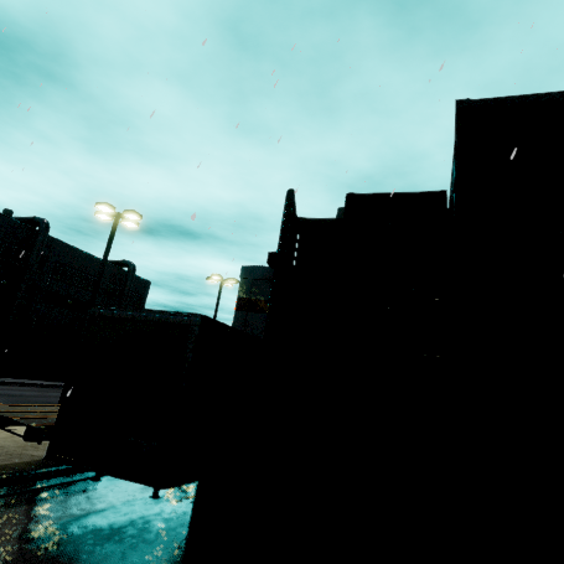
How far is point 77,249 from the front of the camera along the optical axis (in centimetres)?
4758

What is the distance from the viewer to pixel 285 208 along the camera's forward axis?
4.87 m

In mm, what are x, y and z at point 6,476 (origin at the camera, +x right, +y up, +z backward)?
(-6203, -4333, -9544)

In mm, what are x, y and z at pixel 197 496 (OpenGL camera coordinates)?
(-1152, -2930, -5752)

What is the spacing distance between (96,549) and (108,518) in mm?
1545

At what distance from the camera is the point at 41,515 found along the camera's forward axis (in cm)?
839

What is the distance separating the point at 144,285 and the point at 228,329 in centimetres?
5373

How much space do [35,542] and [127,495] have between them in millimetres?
3299

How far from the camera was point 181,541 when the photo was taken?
8.01 metres

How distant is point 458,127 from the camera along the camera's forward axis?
6504 millimetres

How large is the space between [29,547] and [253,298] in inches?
874

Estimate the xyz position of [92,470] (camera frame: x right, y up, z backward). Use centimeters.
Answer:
(-324, -318, -717)

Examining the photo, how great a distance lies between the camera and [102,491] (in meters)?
10.4

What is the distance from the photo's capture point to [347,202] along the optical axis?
34.2ft

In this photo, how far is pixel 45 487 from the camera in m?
10.00

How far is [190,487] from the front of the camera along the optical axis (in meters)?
11.8
